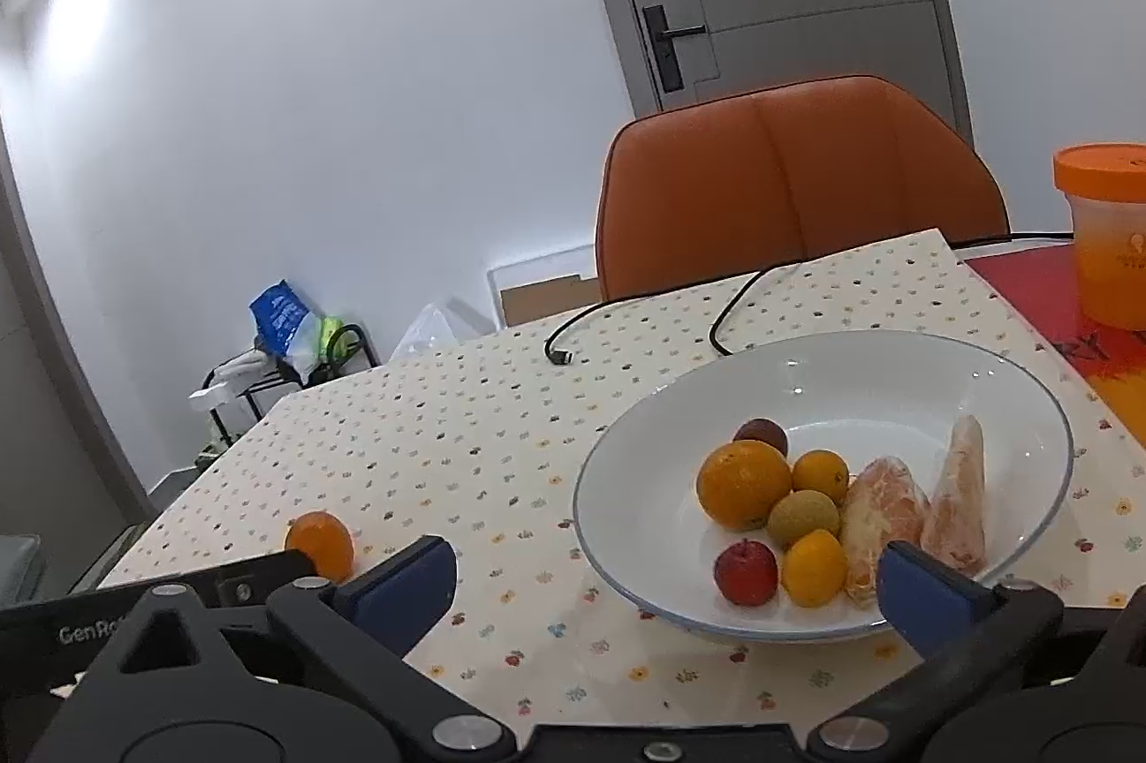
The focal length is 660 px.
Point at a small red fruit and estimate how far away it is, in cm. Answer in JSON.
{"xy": [744, 573], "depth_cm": 22.6}
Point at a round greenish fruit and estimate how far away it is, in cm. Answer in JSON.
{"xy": [804, 518], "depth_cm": 24.0}
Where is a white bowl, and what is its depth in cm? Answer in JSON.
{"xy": [866, 368], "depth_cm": 32.4}
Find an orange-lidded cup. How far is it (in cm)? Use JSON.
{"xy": [1127, 227], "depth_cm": 31.0}
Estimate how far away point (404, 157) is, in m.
1.674
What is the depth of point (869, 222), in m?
0.714
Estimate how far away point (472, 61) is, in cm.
155.2
